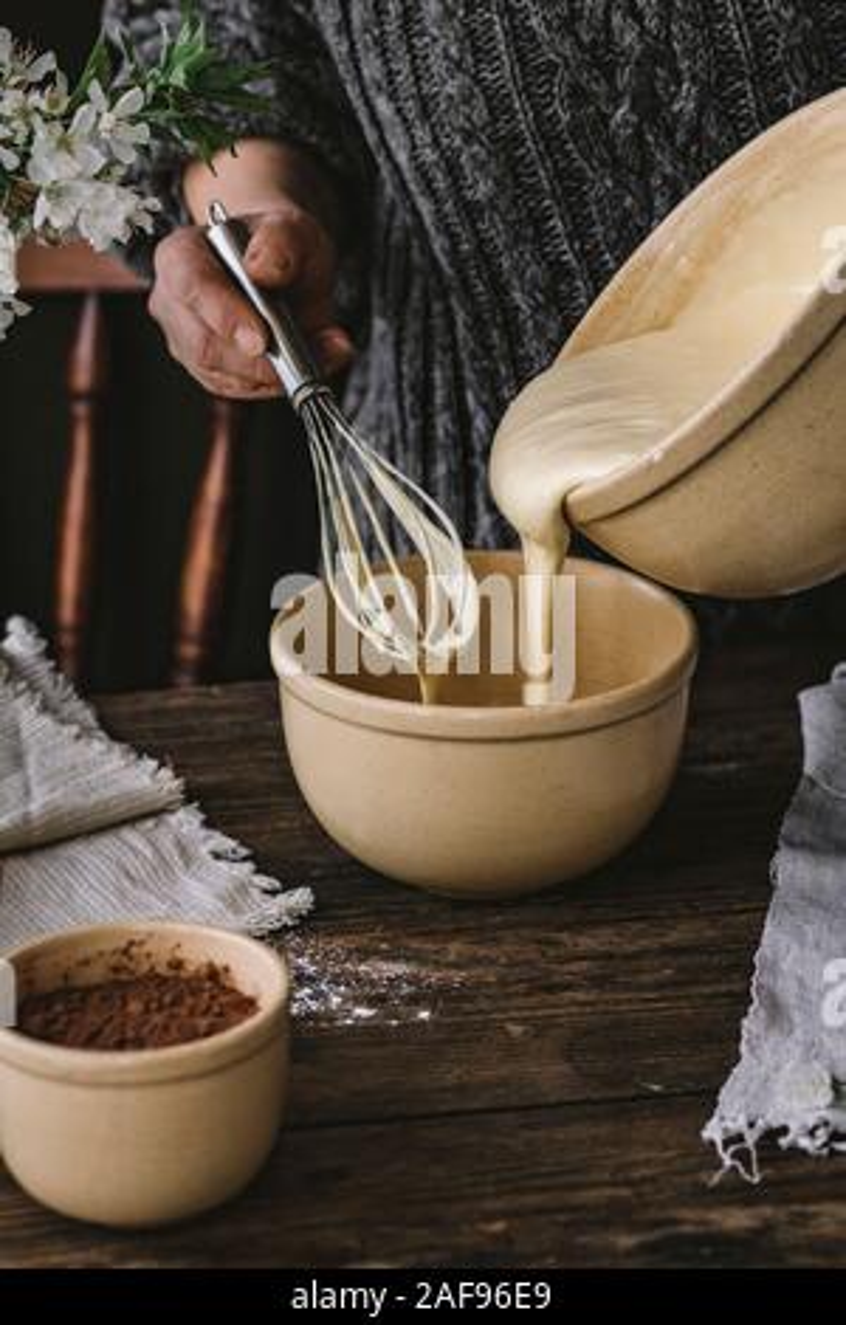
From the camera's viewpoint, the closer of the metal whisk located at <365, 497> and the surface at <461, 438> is the metal whisk located at <365, 497>.
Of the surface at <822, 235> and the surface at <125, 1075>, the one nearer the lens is the surface at <125, 1075>.
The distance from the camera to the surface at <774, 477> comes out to 1.20 meters.
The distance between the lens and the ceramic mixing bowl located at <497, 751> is 1.25 meters.
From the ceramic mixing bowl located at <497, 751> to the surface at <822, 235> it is 0.25 meters.
